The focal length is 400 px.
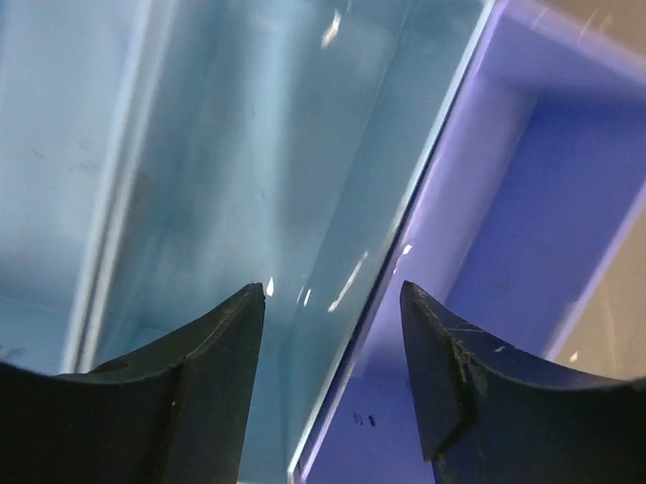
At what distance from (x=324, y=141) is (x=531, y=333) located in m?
0.112

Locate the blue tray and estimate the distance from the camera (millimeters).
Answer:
[565,182], 153 millimeters

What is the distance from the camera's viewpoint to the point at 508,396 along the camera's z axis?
57 millimetres

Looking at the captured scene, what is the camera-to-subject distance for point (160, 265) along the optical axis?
0.177 m

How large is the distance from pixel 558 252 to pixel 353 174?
86 millimetres

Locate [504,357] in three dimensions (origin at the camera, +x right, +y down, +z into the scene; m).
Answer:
(0.035, 0.023, 0.079)

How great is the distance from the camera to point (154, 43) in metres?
0.149

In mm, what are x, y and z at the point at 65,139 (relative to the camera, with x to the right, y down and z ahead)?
(-101, -39, 149)

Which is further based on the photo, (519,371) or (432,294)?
(432,294)

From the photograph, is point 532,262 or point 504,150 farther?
point 504,150

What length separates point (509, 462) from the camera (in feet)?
0.205

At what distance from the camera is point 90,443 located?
0.051 meters

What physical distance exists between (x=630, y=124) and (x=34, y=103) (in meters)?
0.213

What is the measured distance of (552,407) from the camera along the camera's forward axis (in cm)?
4.7

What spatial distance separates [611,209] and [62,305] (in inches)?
8.71

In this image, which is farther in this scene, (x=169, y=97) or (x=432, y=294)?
(x=432, y=294)

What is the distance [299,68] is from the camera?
15.6 centimetres

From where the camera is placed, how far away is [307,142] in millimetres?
167
